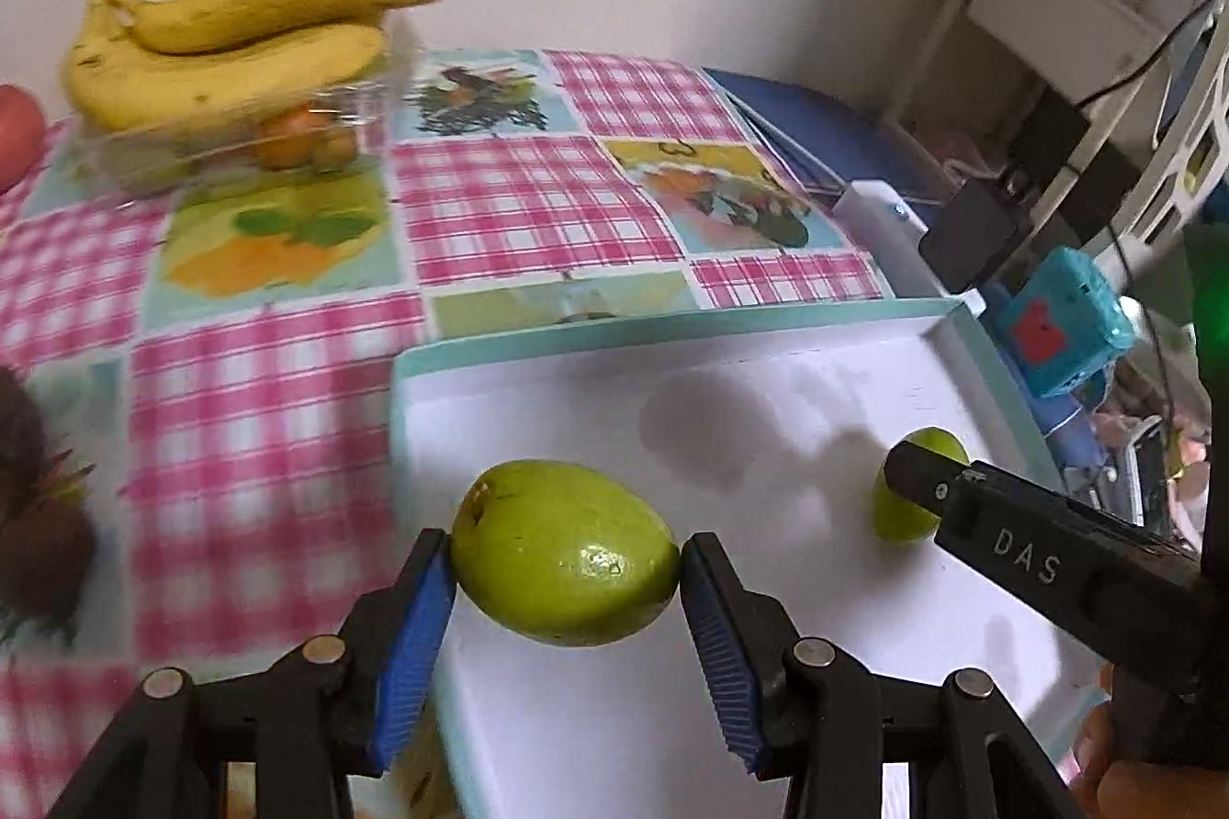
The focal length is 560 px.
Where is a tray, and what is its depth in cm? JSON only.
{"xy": [610, 810], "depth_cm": 13.3}
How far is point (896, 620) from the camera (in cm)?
18.0
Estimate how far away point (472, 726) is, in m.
0.140
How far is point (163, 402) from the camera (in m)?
0.172
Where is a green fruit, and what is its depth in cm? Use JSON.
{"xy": [559, 553], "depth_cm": 10.0}
